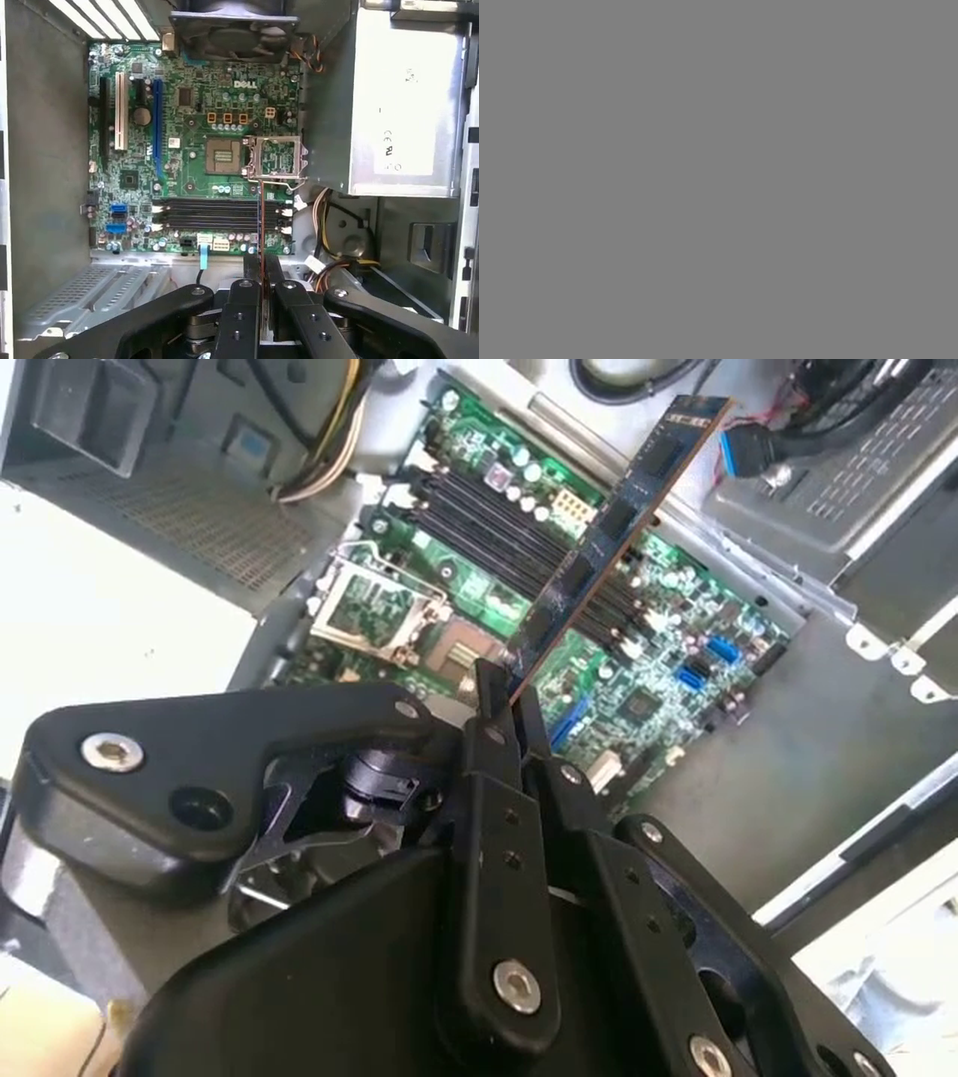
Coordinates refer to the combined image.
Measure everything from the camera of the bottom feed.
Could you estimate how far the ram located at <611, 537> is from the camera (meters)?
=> 0.139 meters.
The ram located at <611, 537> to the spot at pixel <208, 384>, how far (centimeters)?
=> 26.3 centimeters.
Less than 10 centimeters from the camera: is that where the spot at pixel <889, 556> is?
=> Nope.
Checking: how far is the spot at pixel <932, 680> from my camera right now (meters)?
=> 0.206 meters.
